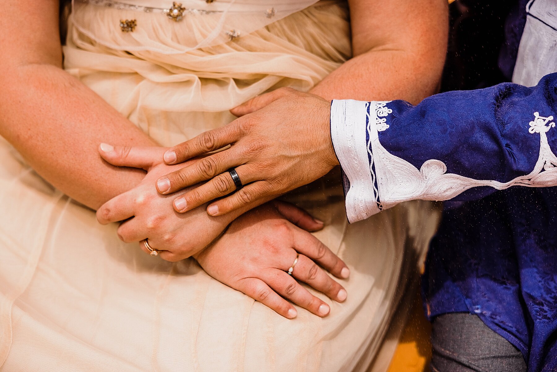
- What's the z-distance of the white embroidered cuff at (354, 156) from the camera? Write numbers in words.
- Sixty-five centimetres
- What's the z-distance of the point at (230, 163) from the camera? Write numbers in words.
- Sixty-seven centimetres
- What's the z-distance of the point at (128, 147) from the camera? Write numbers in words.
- Seventy-three centimetres
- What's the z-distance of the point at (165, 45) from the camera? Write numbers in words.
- Seventy-six centimetres
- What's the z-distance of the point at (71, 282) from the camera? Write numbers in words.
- Seventy centimetres
